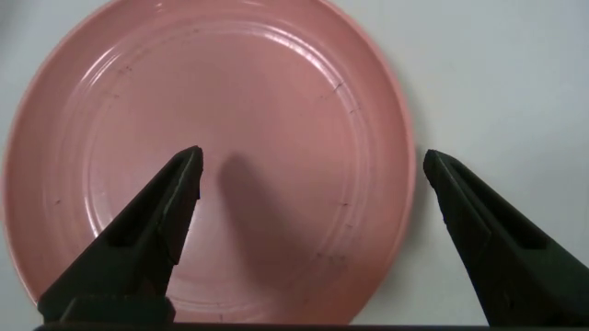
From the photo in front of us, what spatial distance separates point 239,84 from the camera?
170mm

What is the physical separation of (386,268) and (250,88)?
0.117 meters

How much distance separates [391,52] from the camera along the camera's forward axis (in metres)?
0.182

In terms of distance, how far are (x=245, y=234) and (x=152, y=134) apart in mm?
77

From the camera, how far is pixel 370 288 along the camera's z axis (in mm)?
139

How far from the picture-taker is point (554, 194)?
0.161 meters

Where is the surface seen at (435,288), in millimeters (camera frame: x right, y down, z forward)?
(74, 64, 153)

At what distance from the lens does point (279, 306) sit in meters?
0.151

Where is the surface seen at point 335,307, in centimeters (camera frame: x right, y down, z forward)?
(2.1, 6.8, 14.2)

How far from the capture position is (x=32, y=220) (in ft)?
0.483

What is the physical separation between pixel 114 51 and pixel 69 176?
0.072 meters

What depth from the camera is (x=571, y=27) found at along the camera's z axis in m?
0.182

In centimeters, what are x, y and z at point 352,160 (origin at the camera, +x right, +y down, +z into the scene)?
(3.2, -0.2, 15.9)

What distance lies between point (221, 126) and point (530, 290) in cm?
14.6

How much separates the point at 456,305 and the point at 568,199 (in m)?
0.085

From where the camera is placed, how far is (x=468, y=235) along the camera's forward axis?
0.094m

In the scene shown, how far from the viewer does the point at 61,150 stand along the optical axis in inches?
6.25

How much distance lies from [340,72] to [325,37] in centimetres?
2.0
